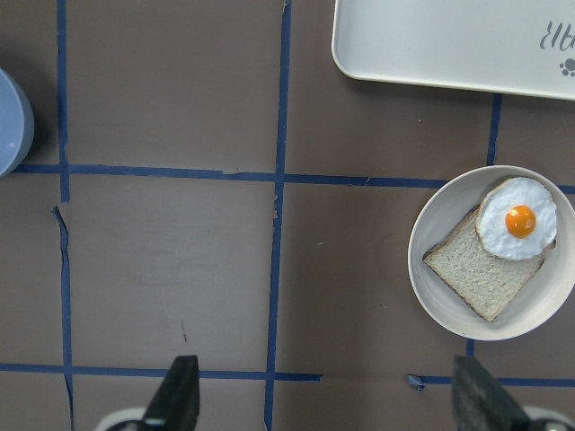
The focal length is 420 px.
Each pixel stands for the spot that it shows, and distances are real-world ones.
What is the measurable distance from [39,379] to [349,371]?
37.5 cm

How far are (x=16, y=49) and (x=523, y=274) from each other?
619 mm

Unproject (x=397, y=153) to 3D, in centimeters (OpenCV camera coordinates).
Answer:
(12.3, -7.3, 47.8)

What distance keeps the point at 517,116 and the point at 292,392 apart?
421 mm

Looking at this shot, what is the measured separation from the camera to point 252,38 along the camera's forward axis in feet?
1.50

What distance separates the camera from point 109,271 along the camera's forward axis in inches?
19.12

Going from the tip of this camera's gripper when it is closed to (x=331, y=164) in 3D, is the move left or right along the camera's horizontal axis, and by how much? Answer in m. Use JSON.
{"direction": "right", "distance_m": 0.035}

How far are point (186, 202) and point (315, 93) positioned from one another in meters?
0.19

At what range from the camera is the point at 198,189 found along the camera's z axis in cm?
47.7

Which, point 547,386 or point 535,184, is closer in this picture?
point 535,184

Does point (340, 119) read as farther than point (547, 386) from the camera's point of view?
No

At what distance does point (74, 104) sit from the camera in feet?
1.51

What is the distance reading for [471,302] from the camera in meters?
0.48

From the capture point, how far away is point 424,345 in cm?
50.8

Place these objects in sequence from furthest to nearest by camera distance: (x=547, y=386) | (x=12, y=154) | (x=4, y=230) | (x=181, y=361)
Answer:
(x=547, y=386) → (x=4, y=230) → (x=12, y=154) → (x=181, y=361)

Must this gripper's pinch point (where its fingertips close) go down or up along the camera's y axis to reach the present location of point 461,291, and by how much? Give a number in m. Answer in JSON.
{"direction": "down", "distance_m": 0.028}

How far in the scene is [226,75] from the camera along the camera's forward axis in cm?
46.2

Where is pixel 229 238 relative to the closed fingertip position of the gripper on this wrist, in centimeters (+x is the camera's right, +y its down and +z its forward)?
(-8.3, -3.3, 32.5)

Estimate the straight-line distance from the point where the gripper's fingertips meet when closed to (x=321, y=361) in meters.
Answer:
0.37

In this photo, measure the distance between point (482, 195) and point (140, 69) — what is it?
1.346 ft

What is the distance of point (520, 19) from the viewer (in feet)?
1.52

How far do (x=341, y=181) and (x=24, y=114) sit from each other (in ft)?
1.11

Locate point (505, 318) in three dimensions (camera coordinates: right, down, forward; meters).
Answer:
(0.255, 0.120, 0.493)

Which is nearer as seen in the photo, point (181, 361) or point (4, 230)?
point (181, 361)

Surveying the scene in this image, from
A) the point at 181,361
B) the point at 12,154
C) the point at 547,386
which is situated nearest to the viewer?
the point at 181,361

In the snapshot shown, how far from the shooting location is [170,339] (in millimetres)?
498

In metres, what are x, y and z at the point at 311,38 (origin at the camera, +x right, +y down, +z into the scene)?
(0.024, -0.198, 0.460)
